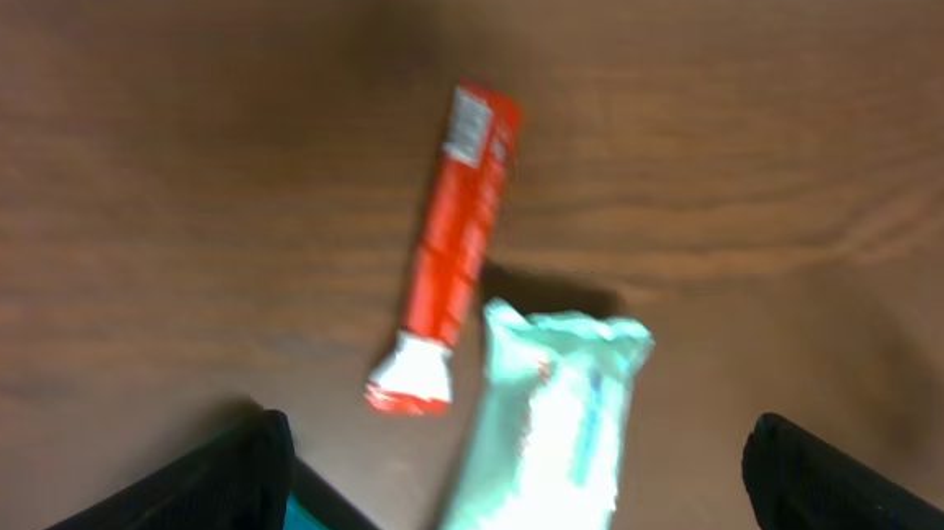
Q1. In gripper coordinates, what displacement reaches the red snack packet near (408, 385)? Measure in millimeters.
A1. The hand-frame displacement from the fingertips to the red snack packet near (408, 385) is 45 millimeters to the left, 76 millimeters down and 106 millimeters forward.

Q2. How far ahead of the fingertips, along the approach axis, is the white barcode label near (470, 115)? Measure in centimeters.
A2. Looks like 17.9 centimeters.

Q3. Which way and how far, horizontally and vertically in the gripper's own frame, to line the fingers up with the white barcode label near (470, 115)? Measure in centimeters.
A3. Move 2.1 centimeters to the left and 2.2 centimeters up.

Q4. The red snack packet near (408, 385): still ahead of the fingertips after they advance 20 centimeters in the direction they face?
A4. no

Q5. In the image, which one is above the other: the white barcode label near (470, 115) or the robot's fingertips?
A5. The white barcode label near (470, 115) appears above the robot's fingertips in the image.

